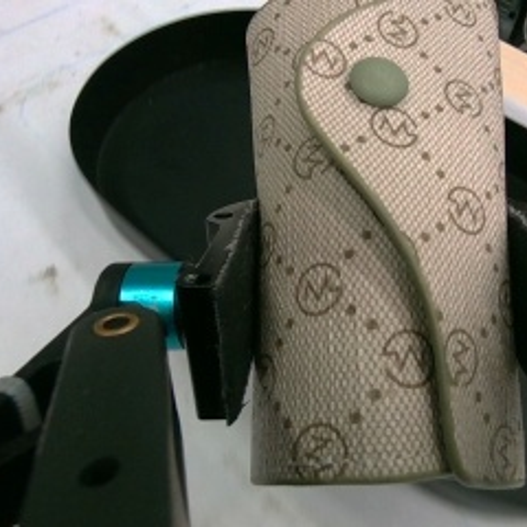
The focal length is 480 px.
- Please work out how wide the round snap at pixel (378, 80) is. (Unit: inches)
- 0.4 inches
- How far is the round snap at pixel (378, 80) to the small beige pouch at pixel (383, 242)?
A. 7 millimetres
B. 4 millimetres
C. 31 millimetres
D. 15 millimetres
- C
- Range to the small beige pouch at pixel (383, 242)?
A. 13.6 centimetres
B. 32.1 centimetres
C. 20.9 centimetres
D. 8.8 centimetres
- D
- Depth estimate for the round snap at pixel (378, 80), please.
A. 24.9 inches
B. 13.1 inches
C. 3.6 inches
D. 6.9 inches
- C
